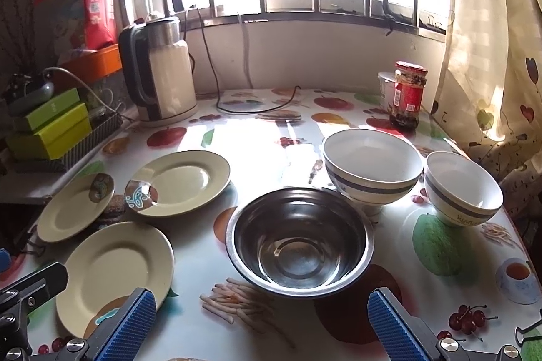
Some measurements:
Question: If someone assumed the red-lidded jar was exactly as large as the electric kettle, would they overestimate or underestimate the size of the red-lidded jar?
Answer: Overestimate.

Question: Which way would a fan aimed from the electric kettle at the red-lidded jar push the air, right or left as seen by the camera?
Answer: Right.

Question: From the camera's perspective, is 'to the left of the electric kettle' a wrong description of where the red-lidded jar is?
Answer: Yes.

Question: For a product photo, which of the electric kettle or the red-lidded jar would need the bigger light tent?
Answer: The electric kettle.

